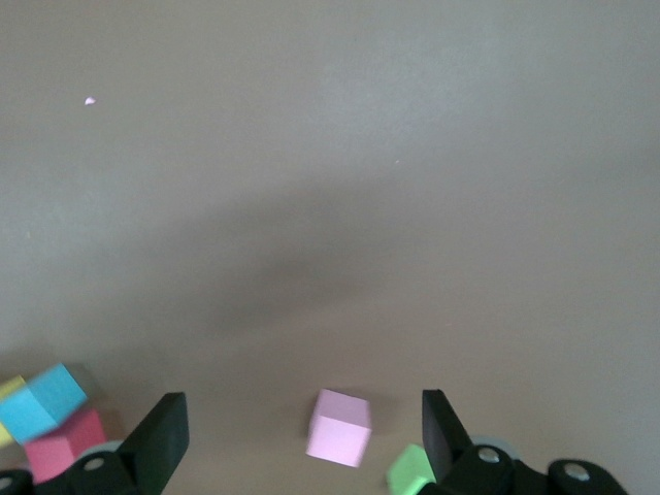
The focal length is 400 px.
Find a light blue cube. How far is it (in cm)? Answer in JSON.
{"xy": [39, 406], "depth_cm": 47.5}
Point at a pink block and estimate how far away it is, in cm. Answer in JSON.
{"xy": [340, 425], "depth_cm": 48.1}
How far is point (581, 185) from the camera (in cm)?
45.6
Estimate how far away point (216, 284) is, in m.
0.503
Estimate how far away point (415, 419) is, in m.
0.542
